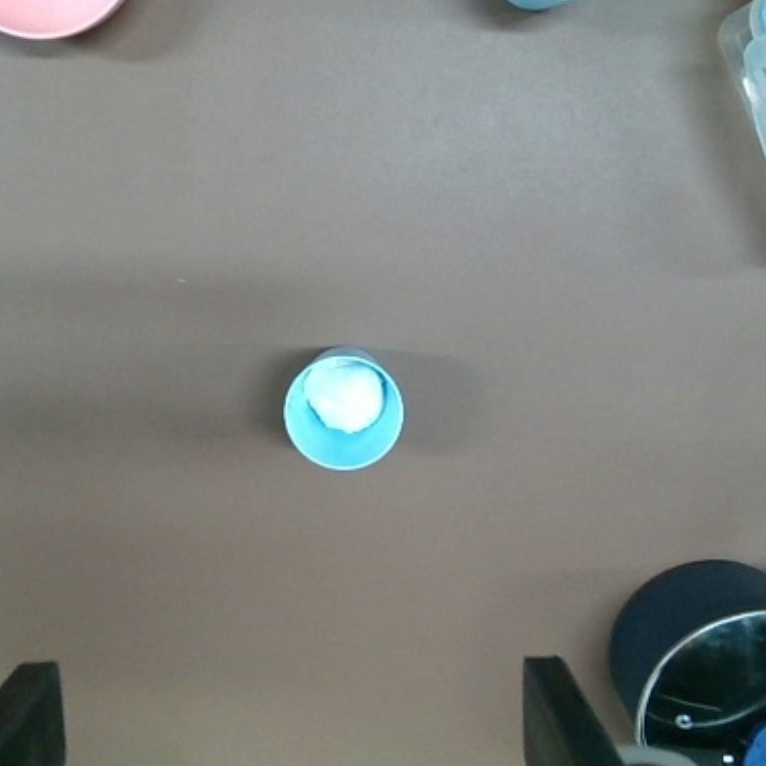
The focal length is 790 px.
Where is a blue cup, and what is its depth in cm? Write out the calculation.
Location: (339, 450)
Opposite edges: (303, 453), (385, 371)
Apparent span = √((385 − 303)² + (453 − 371)²) = 116 px
Physical span ≈ 8.5 cm
Depth = focal length × physical span / apparent span = 790 × 8.5 / 116 = 57.9 cm
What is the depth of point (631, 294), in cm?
56.6
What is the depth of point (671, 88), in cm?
53.3
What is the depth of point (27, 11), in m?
0.503
